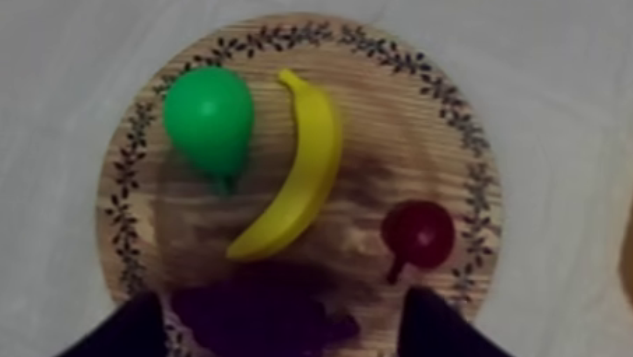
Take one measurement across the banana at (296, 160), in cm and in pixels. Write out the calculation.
Real size ≈ 12.6 cm
Endpoints: (269, 254), (318, 86)
Size in pixels = √((318 - 269)² + (254 - 86)²) = 175 px
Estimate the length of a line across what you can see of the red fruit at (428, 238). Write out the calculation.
Real size ≈ 4.7 cm
Endpoints: (386, 244), (454, 235)
Size in pixels = √((454 - 386)² + (244 - 235)²) = 69 px
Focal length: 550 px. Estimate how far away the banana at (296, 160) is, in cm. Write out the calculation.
Distance = focal length · real size / size in pixels = 550 · 12.6 / 175 = 39.6 cm
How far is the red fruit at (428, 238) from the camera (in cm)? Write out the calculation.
Distance = focal length · real size / size in pixels = 550 · 4.7 / 69 = 37.5 cm
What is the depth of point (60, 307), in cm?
39.8
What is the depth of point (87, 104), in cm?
42.0
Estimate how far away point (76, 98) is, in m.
0.421
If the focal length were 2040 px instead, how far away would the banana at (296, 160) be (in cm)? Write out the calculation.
Distance = focal length · real size / size in pixels = 2040 · 12.6 / 175 = 146.9 cm
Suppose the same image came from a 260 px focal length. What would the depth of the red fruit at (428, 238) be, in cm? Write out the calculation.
Distance = focal length · real size / size in pixels = 260 · 4.7 / 69 = 17.7 cm
